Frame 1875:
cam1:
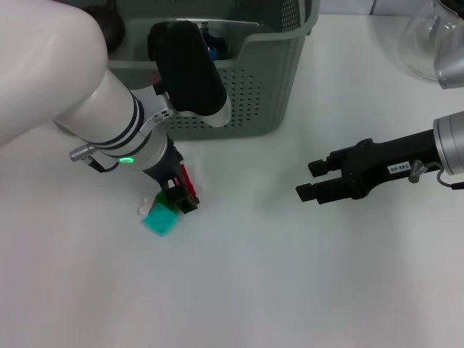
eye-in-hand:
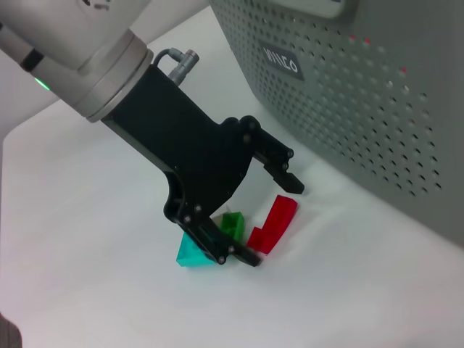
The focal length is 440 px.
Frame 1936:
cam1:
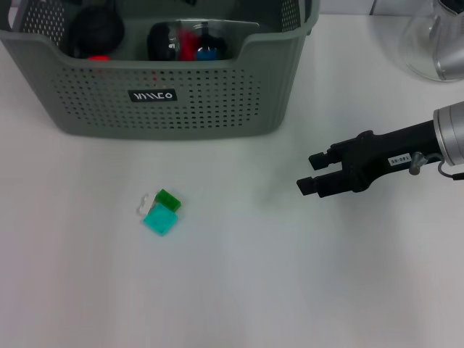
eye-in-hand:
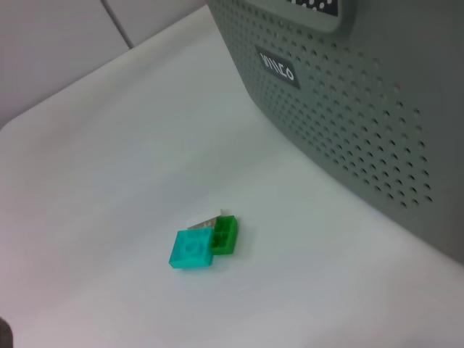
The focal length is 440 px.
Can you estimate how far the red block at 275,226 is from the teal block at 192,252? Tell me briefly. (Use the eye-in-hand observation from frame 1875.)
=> Best guess: 6.8 centimeters.
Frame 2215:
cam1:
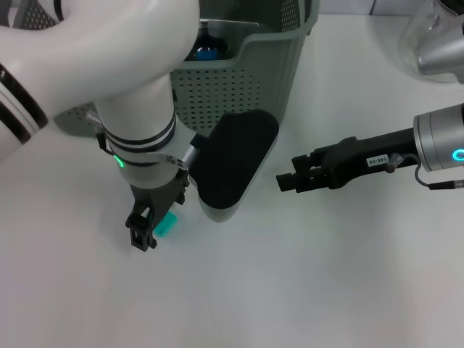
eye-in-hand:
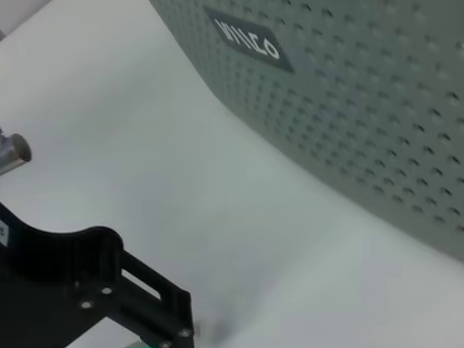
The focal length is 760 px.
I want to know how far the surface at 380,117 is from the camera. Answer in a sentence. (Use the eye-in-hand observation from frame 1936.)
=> It's roughly 22.6 centimeters from the lens.
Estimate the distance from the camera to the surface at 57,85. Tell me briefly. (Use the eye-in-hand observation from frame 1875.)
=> 22.4 centimeters.
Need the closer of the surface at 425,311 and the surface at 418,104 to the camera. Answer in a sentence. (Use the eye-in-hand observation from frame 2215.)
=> The surface at 418,104 is nearer the lens.
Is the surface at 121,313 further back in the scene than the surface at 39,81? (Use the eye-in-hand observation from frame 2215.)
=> No
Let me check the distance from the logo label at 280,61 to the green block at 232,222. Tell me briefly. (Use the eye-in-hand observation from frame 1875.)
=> ~13.1 centimeters
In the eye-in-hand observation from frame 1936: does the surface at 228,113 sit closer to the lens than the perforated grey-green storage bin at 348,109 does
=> No
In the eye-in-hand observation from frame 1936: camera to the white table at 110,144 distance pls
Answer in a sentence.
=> Its depth is about 52.8 centimeters.
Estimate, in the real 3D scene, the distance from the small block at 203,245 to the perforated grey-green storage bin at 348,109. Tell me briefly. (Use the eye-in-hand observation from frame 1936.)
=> 15.7 centimeters or so.
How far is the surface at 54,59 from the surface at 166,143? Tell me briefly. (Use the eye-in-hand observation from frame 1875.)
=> Approximately 7.1 centimeters.
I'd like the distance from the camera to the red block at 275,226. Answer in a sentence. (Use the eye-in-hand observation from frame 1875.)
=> I'd say 32.9 centimeters.
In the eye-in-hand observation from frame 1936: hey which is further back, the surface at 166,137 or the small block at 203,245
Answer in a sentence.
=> That would be the surface at 166,137.
